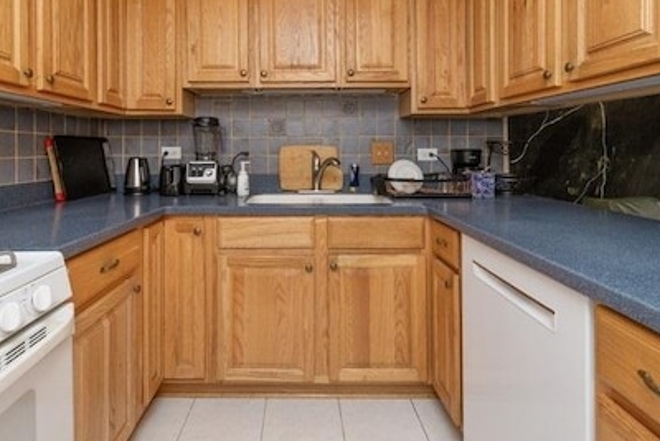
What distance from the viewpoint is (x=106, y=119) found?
258cm

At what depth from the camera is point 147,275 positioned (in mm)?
1943

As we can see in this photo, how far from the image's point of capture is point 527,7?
1.79 m

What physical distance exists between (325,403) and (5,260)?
1480 mm

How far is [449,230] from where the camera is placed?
6.06 ft

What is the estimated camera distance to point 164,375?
6.94 feet

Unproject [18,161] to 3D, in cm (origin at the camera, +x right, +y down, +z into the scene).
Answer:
(-130, -25, 191)

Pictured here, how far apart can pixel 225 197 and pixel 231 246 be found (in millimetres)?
399

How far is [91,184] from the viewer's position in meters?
2.35

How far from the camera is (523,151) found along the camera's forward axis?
250cm

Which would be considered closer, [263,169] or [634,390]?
[634,390]

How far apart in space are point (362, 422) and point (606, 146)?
1440mm

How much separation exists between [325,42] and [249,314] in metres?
1.35

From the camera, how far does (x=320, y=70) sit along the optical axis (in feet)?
7.68

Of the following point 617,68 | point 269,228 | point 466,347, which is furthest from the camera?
point 269,228

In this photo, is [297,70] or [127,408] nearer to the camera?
[127,408]

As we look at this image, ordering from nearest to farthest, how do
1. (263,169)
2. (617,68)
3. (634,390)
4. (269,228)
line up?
1. (634,390)
2. (617,68)
3. (269,228)
4. (263,169)

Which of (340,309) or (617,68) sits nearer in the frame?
(617,68)

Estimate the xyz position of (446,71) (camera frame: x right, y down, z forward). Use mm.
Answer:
(578, -751, 2385)

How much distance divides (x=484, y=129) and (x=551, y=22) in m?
1.11

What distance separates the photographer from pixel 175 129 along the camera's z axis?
8.58 ft

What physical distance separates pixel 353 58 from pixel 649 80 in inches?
53.0

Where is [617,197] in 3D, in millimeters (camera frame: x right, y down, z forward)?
(1052, -94, 1831)
